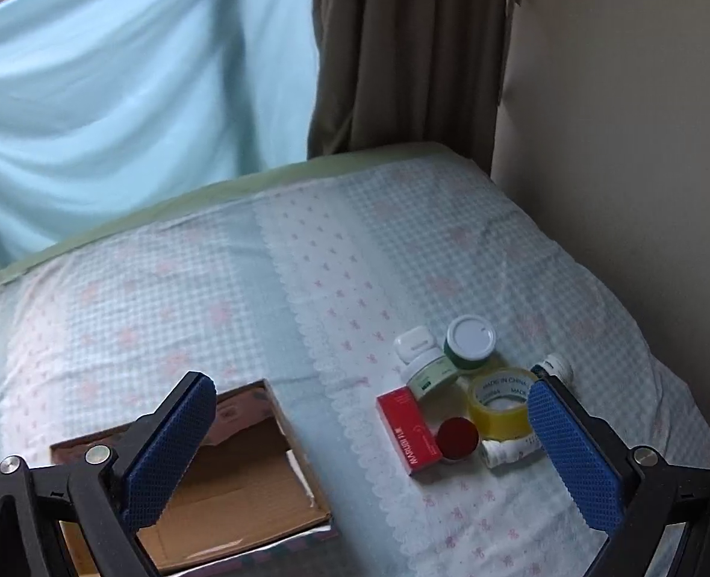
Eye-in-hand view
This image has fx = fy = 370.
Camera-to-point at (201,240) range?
66 cm
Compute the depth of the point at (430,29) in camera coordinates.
68 cm
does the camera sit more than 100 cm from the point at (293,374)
no
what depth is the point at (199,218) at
70 cm
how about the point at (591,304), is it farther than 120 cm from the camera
no
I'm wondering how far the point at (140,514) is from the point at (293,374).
44 cm
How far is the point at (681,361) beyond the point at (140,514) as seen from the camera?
49 cm
